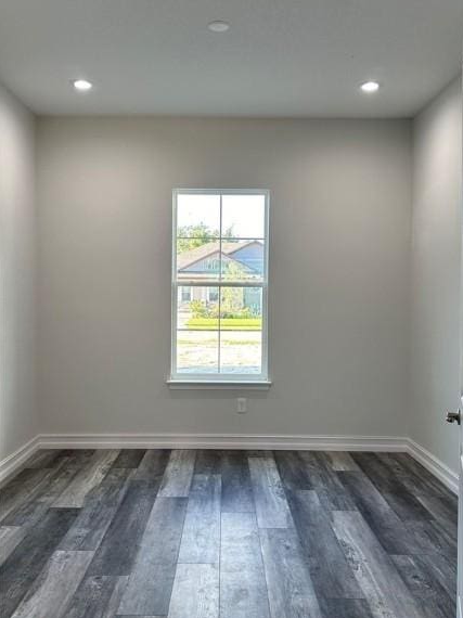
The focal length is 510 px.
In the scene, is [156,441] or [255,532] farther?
[156,441]

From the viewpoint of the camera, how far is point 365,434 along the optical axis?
4.49 meters

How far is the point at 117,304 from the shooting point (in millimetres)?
4441

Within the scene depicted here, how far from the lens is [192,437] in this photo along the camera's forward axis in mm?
4480

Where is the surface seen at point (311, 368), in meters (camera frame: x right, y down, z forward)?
(0.70, 0.52, 4.47)

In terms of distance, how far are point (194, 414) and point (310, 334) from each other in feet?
4.08

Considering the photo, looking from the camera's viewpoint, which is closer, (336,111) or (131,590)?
(131,590)

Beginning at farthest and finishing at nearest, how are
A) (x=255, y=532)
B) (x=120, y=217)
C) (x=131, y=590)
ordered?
(x=120, y=217) > (x=255, y=532) > (x=131, y=590)

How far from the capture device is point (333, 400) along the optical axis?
14.7 feet

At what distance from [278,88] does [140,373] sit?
8.47ft

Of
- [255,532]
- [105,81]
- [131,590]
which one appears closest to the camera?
[131,590]

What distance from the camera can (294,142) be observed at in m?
4.40

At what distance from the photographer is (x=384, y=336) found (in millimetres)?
4475

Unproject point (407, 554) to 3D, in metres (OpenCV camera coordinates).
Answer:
(0.92, 1.29, 2.69)

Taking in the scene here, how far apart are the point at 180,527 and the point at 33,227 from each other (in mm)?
2773

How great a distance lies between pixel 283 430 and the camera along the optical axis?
4.50 metres

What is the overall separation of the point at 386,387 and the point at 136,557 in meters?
2.70

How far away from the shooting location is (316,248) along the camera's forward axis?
4449 mm

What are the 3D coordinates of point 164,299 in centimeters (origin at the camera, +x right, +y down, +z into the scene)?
(-59, -8, 445)

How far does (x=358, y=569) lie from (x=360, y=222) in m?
2.85

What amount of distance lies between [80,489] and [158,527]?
2.79ft

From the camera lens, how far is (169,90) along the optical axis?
12.3 feet

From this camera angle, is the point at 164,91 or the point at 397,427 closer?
the point at 164,91
